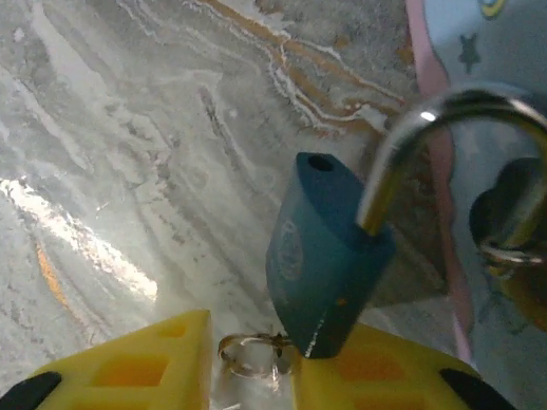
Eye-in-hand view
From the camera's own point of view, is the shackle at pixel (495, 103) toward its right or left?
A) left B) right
B
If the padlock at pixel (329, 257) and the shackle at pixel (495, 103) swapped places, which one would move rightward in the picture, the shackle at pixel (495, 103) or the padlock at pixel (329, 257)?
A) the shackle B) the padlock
B
